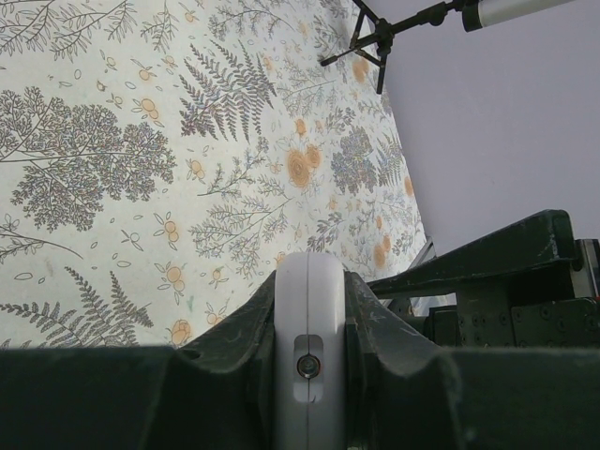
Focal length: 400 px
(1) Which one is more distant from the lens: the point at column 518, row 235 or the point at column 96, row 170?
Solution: point at column 96, row 170
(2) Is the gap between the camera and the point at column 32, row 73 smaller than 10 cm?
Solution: no
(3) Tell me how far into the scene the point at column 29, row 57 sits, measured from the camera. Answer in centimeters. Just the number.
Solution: 25.5
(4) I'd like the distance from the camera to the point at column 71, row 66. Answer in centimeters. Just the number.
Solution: 27.5
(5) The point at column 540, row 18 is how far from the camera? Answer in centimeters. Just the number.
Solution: 62.2
